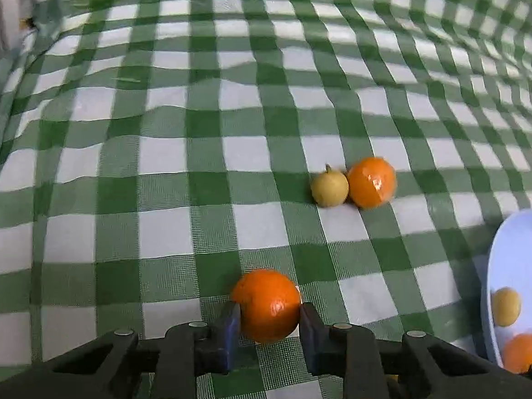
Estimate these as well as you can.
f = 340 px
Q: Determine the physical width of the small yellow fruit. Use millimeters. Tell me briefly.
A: Best guess: 27 mm.
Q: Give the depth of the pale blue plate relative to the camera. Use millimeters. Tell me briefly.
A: That's 246 mm.
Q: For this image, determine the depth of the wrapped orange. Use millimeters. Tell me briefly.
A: The depth is 227 mm.
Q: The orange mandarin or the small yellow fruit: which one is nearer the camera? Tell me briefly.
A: The orange mandarin, I think.
